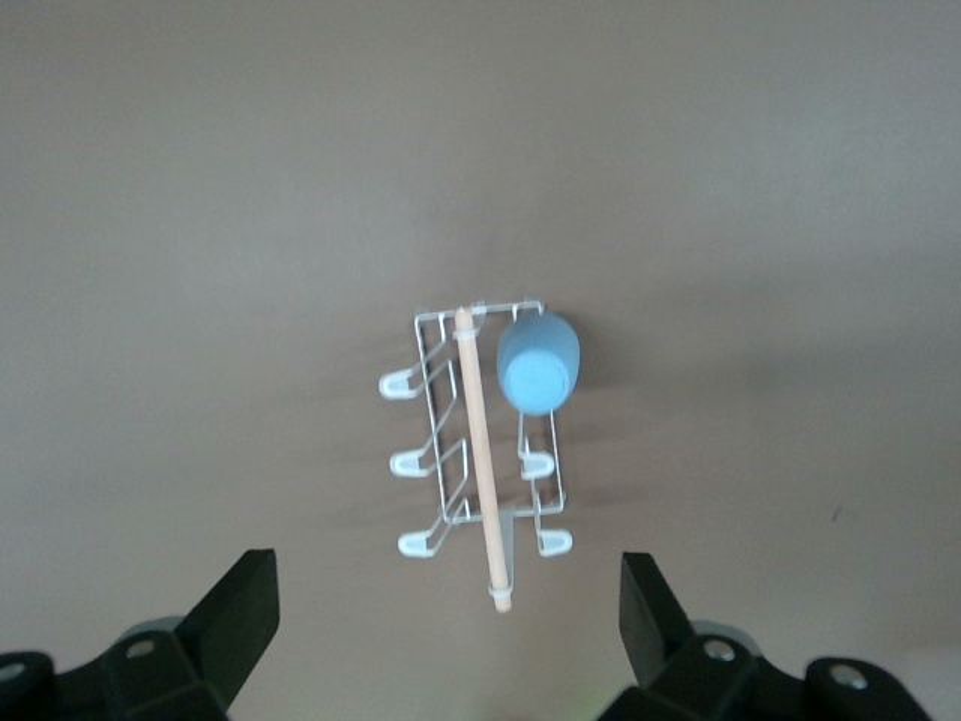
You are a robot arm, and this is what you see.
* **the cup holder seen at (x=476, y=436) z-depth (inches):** 17.9
